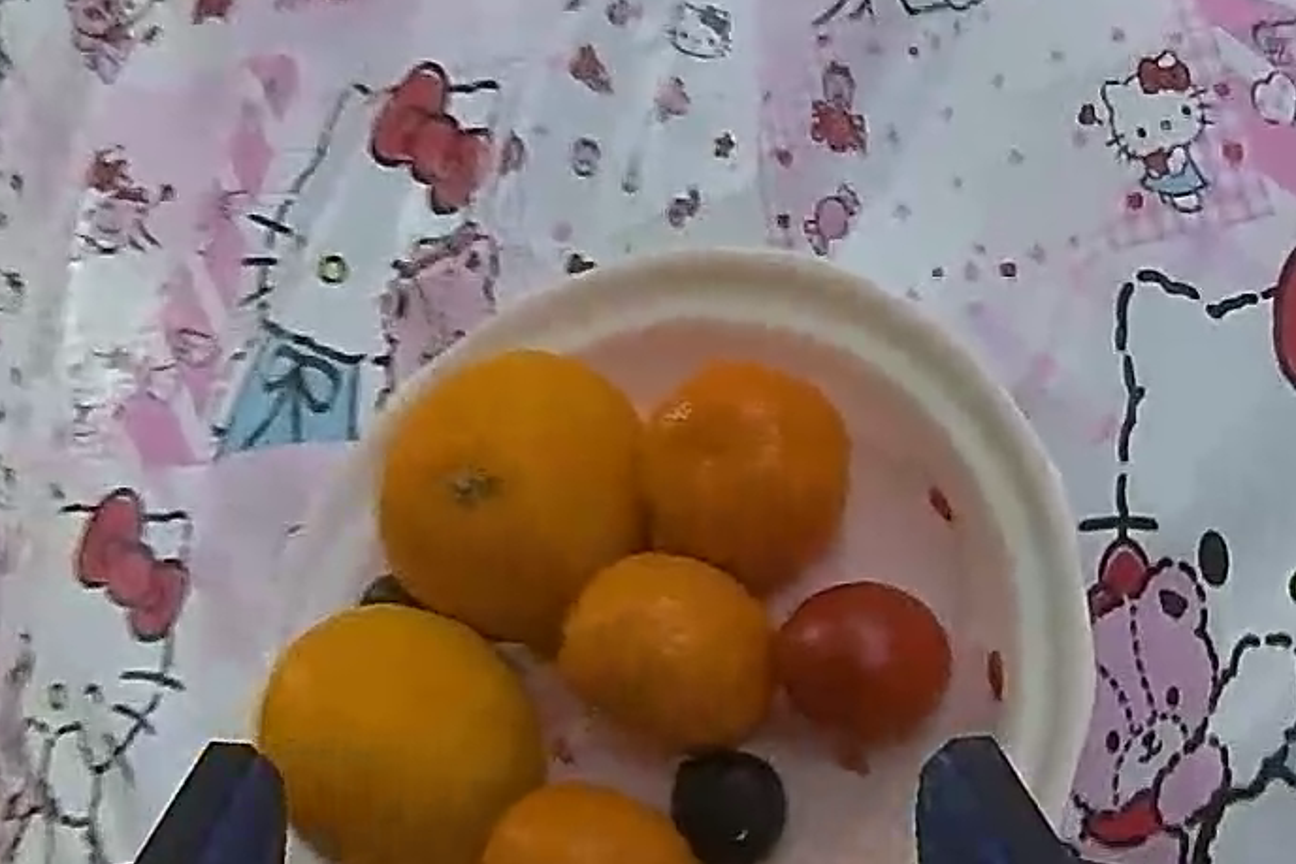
In pixel coordinates with the origin at the top-left and y increasing downward, which has the smaller y value: the red tomato at (859, 652) or the small dark fruit at (724, 795)?
The red tomato
If the red tomato at (859, 652) is the target, which direction of camera turn would worsen the aim, right or left?
Left
Where, left or right, would the red tomato at (859, 652) be in a left-right mirrored copy of the picture?
Left
After mirroring the image top-to-bottom, which would appear higher, the small dark fruit at (724, 795) or the red tomato at (859, 652)?
The small dark fruit
